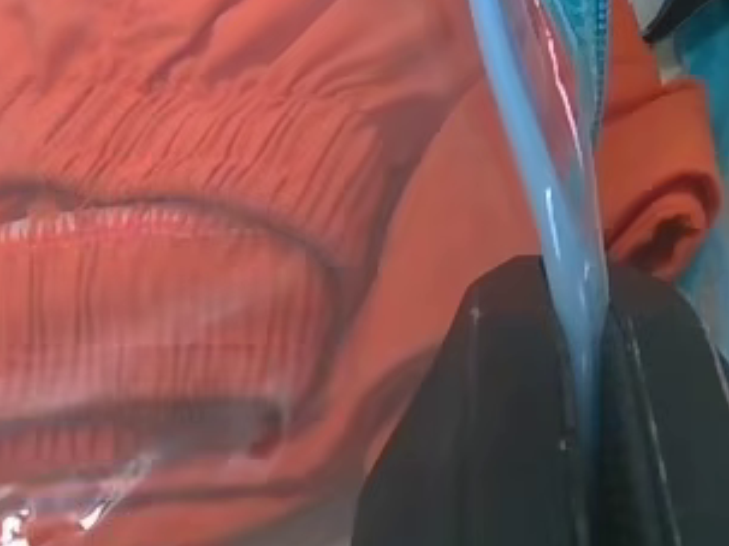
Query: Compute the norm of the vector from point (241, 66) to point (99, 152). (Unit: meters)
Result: Roughly 0.026 meters in a straight line.
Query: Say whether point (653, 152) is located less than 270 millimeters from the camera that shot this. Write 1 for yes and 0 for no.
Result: 1
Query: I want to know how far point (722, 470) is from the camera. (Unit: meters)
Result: 0.062 meters or so.
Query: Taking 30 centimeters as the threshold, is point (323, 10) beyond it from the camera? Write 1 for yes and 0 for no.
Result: 0
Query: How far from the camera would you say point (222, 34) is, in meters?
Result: That's 0.163 meters.
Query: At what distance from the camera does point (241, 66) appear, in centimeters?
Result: Its depth is about 15.7 centimeters.
